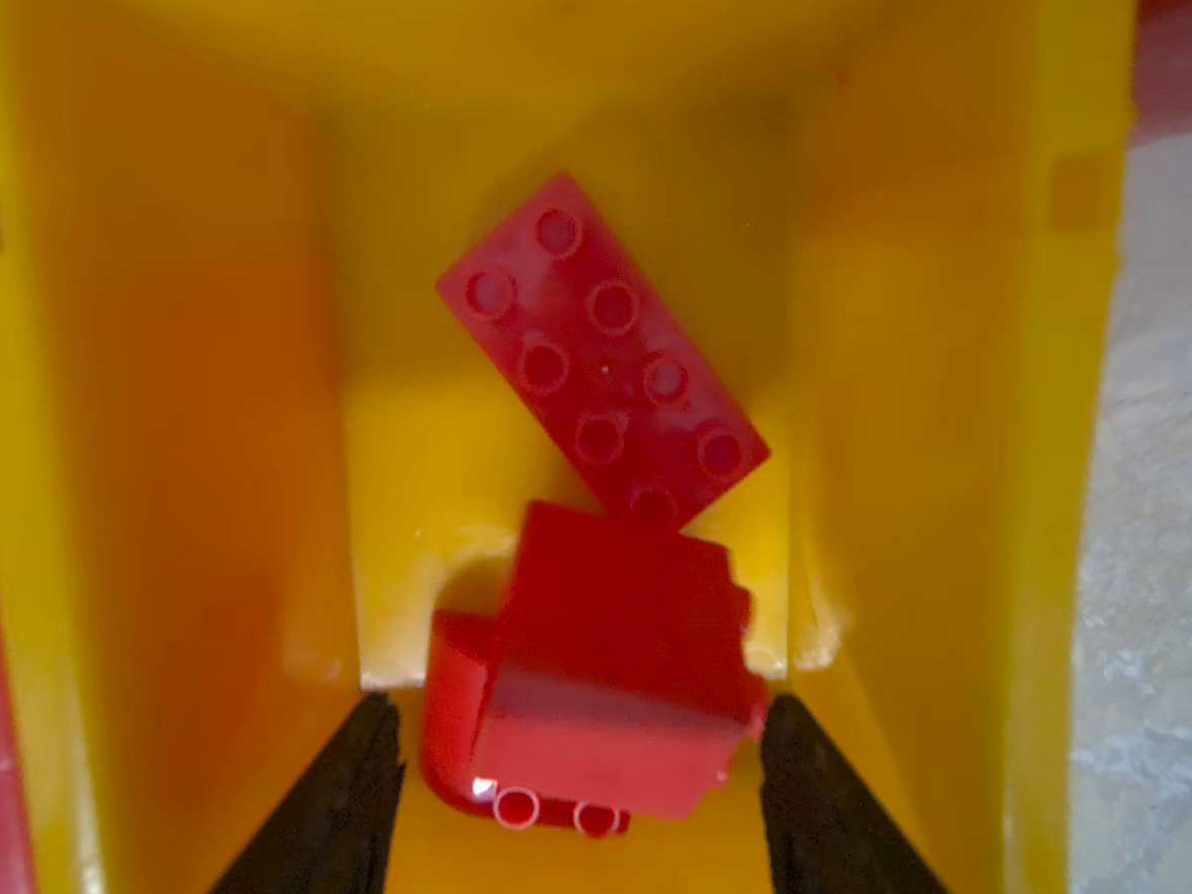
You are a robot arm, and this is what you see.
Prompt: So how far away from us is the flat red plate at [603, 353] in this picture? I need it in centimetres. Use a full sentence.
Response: The camera sees the flat red plate at [603, 353] at a depth of 12.7 cm.

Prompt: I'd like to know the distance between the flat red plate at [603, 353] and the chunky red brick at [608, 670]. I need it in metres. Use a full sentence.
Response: The vector from the flat red plate at [603, 353] to the chunky red brick at [608, 670] has a length of 0.051 m.

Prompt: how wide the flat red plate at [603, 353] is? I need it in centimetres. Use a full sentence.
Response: Edge to edge, the flat red plate at [603, 353] spans 3.1 cm.

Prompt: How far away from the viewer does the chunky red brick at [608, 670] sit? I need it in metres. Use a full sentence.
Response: Measured from the camera, the chunky red brick at [608, 670] is 0.104 m away.

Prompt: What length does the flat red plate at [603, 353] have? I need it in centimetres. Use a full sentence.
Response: Along its longest axis, the flat red plate at [603, 353] measures 6.3 cm.

